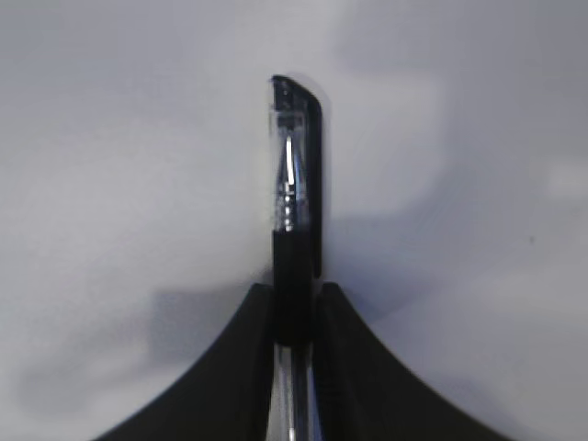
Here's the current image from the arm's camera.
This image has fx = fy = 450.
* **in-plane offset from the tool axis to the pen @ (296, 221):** 0.001 m right, then 0.023 m up
